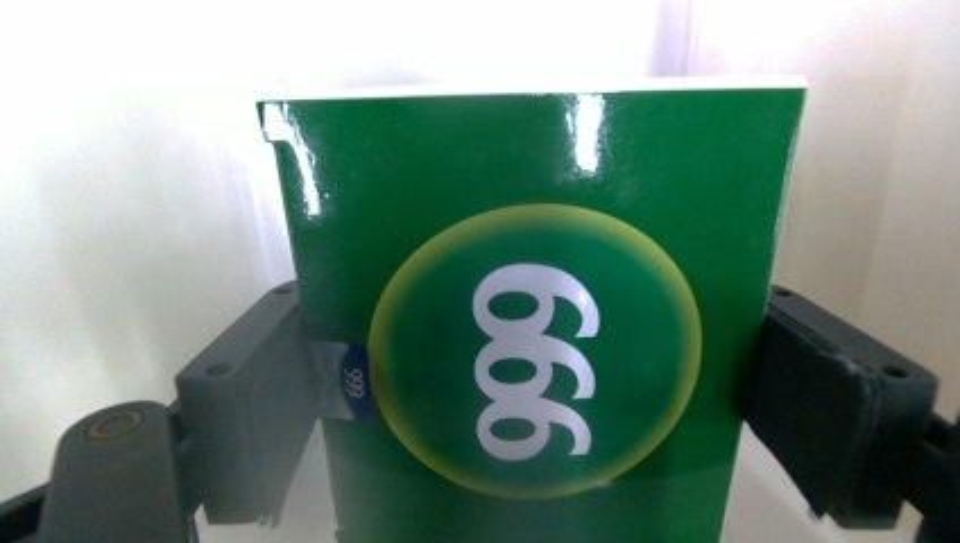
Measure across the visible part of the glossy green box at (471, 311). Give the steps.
Actual span ≈ 7.3 cm
Opposite edges: (304, 311), (764, 311)
Apparent span = 764 − 304 = 460 px
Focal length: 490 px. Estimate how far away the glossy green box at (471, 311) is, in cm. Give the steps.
Depth = focal length × actual span / apparent span = 490 × 7.3 / 460 = 7.8 cm
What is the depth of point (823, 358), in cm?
6.8
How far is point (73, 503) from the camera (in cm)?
5.1
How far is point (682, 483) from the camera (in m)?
0.085
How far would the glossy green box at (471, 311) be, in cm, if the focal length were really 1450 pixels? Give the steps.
Depth = focal length × actual span / apparent span = 1450 × 7.3 / 460 = 23.0 cm
